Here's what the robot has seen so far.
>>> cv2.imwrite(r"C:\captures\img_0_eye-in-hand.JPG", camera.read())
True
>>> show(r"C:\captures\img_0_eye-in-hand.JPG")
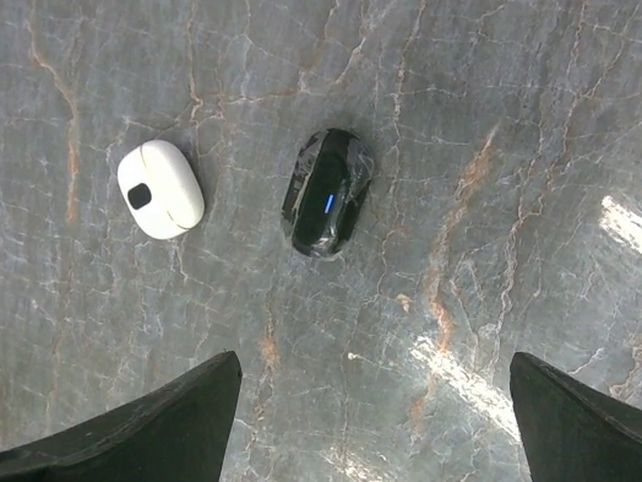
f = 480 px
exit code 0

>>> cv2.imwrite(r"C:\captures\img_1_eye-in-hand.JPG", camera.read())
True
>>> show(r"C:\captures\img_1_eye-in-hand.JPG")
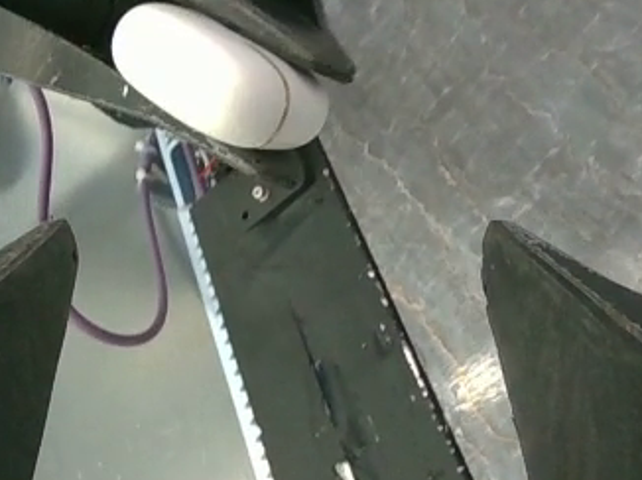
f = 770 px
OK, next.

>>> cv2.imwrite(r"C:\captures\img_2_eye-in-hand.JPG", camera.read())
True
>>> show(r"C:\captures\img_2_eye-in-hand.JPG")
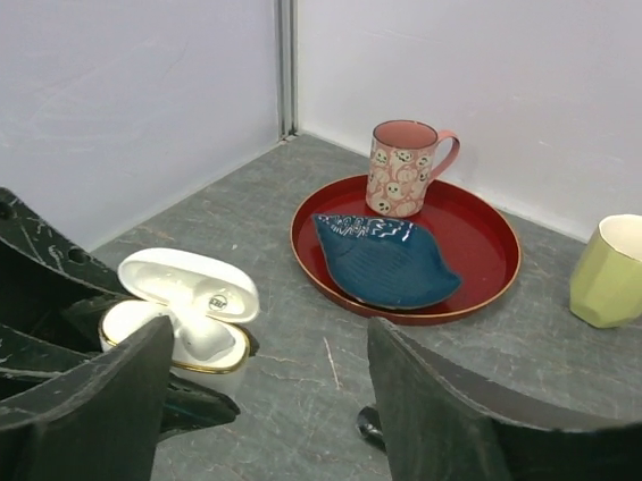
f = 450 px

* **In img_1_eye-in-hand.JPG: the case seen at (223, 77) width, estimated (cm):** 2.5
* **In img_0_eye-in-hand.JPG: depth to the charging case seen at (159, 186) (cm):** 26.7
